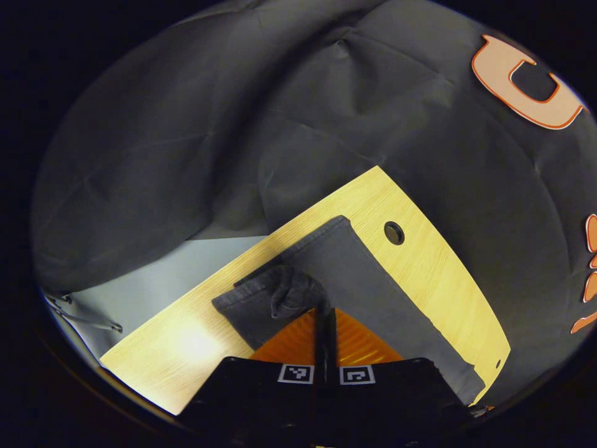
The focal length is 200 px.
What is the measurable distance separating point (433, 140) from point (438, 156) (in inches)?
1.67

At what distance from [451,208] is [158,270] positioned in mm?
1233

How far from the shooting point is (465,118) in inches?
9.34

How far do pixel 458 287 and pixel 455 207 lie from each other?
23.6 cm

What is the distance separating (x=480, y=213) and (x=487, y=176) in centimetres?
10.2

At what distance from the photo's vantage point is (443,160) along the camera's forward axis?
0.332 metres

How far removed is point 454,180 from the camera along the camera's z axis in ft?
1.094

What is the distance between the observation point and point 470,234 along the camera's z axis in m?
0.350

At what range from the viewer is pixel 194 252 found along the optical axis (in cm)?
92.3

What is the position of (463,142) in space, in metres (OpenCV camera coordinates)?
(0.333, -0.200, 0.272)

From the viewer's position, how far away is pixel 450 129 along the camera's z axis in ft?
0.920

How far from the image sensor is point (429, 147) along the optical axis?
34.6cm

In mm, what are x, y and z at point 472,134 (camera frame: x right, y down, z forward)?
(341, -214, 243)

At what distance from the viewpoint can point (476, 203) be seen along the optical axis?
309mm

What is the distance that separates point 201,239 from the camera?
3.129 feet

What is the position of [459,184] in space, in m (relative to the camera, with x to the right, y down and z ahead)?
(0.353, -0.104, 0.326)

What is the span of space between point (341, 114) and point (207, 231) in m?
0.810
